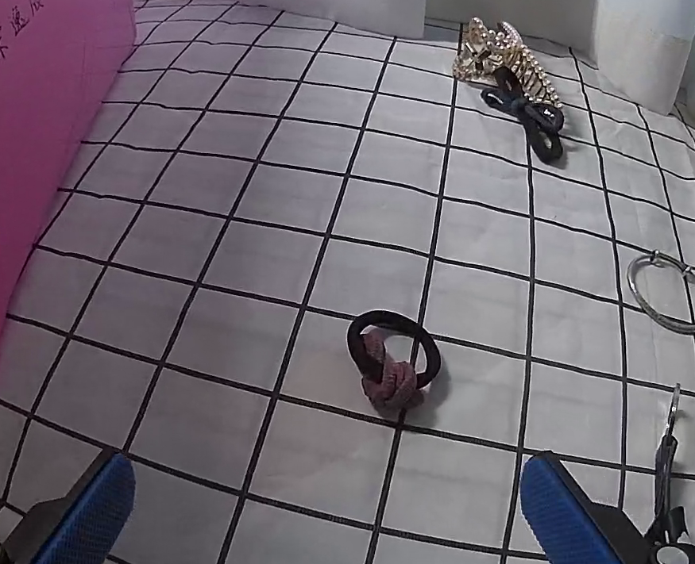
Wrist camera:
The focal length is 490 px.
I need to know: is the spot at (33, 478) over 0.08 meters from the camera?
Yes.

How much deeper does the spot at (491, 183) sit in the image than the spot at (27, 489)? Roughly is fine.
0.10 meters.

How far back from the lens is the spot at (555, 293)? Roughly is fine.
0.21 meters.

